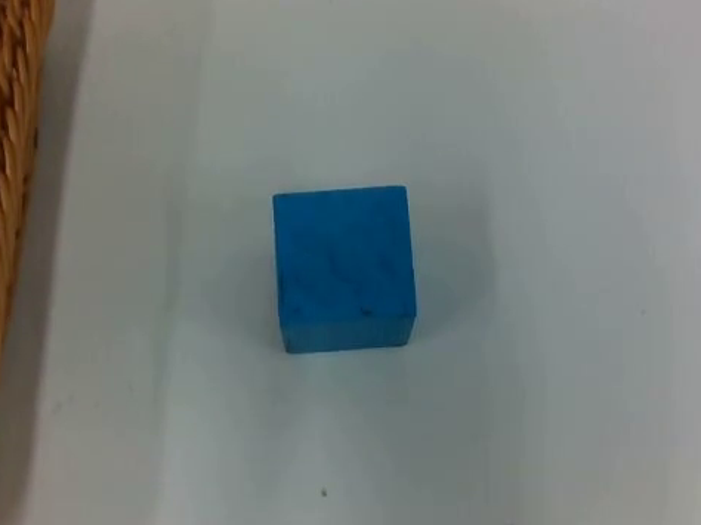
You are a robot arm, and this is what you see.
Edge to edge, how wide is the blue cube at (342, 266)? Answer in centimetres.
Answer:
Looks like 4.9 cm.
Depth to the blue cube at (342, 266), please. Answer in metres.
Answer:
The blue cube at (342, 266) sits about 0.320 m away.
